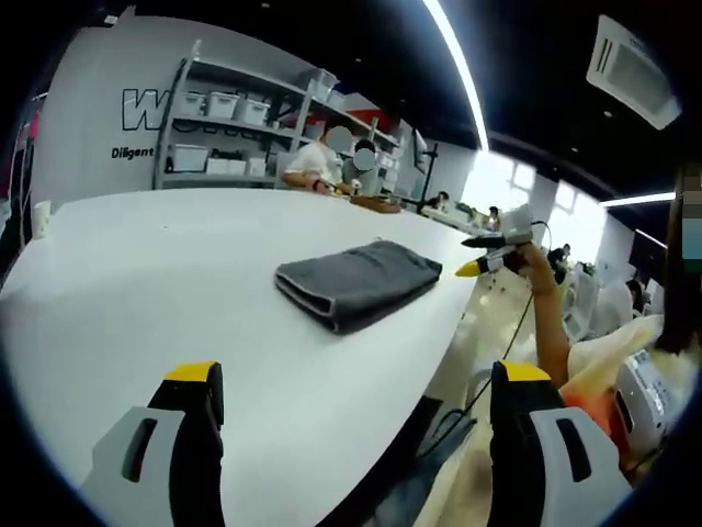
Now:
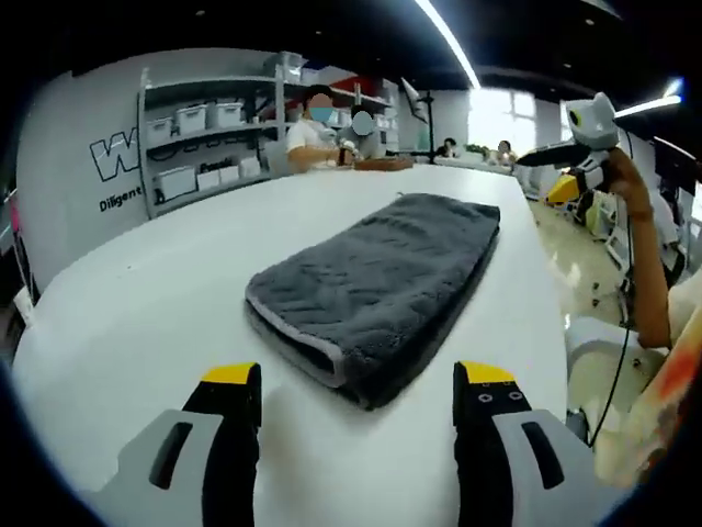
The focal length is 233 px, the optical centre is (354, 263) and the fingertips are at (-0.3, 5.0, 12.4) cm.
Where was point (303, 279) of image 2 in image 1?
[317, 273]
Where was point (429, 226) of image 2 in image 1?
[389, 265]
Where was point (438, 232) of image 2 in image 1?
[393, 269]
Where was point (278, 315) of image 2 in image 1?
[303, 285]
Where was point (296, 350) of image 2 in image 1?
[307, 301]
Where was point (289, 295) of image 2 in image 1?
[304, 278]
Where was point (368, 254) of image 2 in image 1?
[348, 270]
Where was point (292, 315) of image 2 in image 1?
[311, 286]
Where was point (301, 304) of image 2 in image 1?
[311, 283]
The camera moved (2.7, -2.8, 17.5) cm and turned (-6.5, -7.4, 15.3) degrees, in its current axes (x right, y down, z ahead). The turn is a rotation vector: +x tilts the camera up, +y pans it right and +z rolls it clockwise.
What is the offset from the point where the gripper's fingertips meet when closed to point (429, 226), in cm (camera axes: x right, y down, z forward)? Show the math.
Same point in image 1: (389, 265)
Lens distortion: too large to triangulate
Depth: about 29.1 cm
Right of the camera: about 9.7 cm
Down from the camera: about -4.8 cm
From the fingertips = (right, down, depth) - fingertips = (9.7, -4.8, 29.1) - (-0.3, 5.0, 12.4) = (10.0, -9.8, 16.7) cm
Between the fingers? no
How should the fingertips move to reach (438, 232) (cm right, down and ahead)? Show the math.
Same point in image 1: (393, 269)
Lens distortion: too large to triangulate
Depth: about 27.8 cm
Right of the camera: about 10.5 cm
Down from the camera: about -3.9 cm
From the fingertips = (right, down, depth) - fingertips = (10.5, -3.9, 27.8) - (-0.3, 5.0, 12.4) = (10.8, -8.9, 15.4) cm
Between the fingers? no
